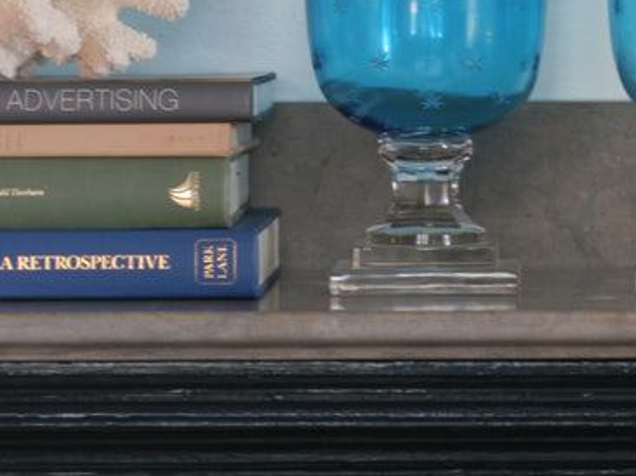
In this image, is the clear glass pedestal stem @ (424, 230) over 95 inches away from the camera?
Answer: no
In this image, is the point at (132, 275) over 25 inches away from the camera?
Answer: yes
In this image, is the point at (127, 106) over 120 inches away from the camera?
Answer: no
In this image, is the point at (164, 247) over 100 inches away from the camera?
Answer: no
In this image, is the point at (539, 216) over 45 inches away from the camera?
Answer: yes
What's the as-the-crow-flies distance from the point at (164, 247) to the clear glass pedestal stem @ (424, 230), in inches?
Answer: It comes to 5.9 inches.
